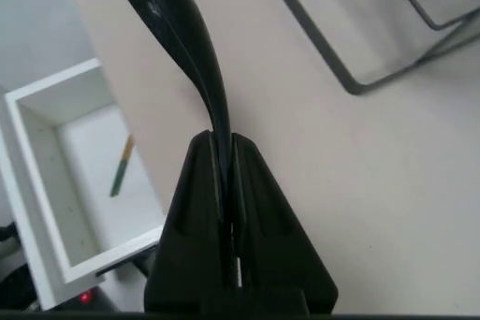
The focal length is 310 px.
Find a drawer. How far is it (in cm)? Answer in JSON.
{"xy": [55, 123], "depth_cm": 63.4}
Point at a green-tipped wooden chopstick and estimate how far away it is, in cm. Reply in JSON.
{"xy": [116, 189], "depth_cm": 62.6}
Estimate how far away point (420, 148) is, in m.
0.25
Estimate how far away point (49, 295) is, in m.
0.41
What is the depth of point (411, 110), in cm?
25.7
